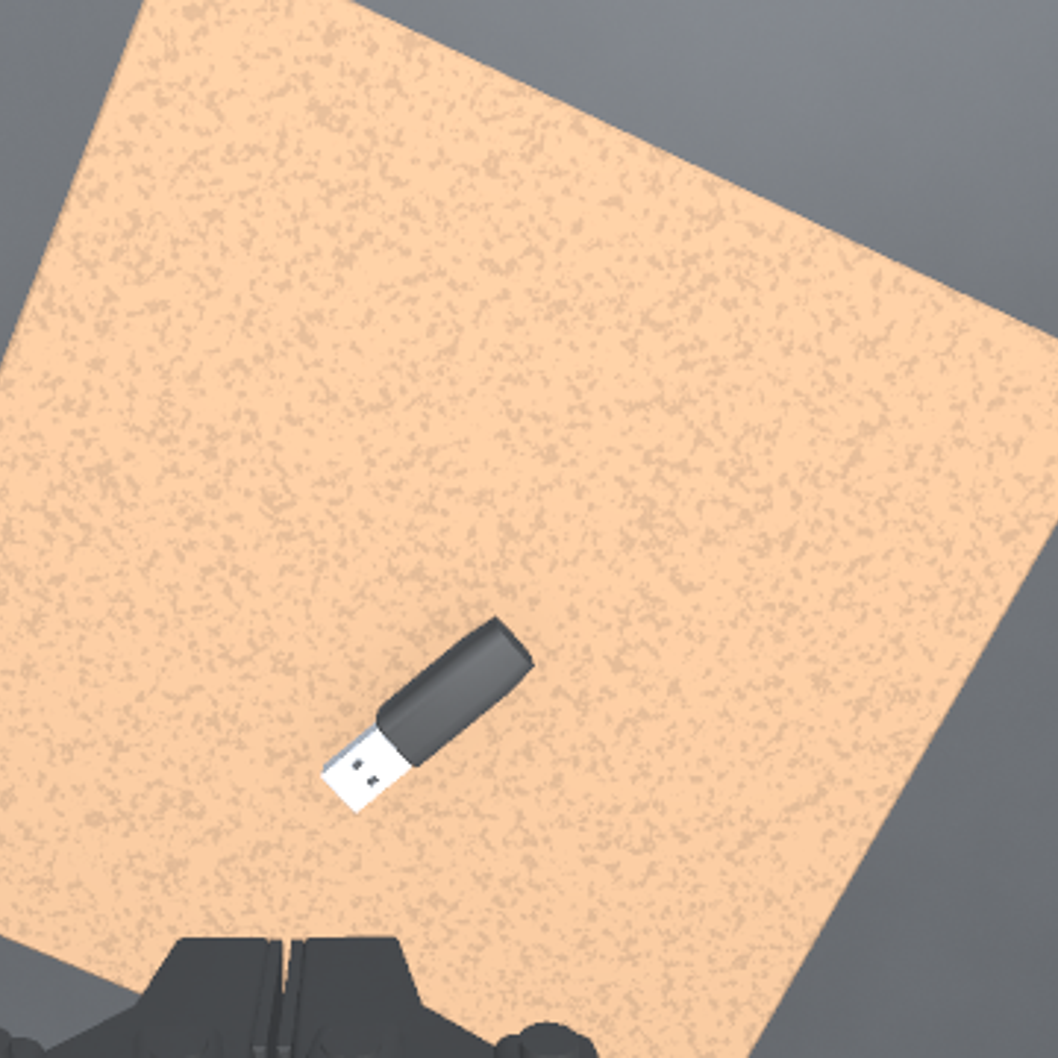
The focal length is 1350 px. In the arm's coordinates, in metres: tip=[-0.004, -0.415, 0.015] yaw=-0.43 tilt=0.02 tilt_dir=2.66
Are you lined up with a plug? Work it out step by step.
Plug: at (430, 712)
Spot straight below the gripper: (343, 695)
Gap right in the image ≈ 0.013 m
Gap up in the image ≈ 0.000 m
Image right, in the arm's axes = (cos(yaw), sin(yaw)) = (cos(-0.43), sin(-0.43)) = (0.909, -0.417)
Image up, in the arm's axes = (-sin(yaw), cos(yaw)) = (0.417, 0.909)
Move = gap right × image right + gap up × image up = 0.013 × (0.909, -0.417) + 0.000 × (0.417, 0.909) = (0.012, -0.005) m
New position = tip + move = (-0.004, -0.415) + (0.012, -0.005) = (0.008, -0.420) m
Length of the move = √(0.012² + (-0.005)²) = 0.013 m
Lined up (within 0.02 m)? 0.013 < 0.02, so yes
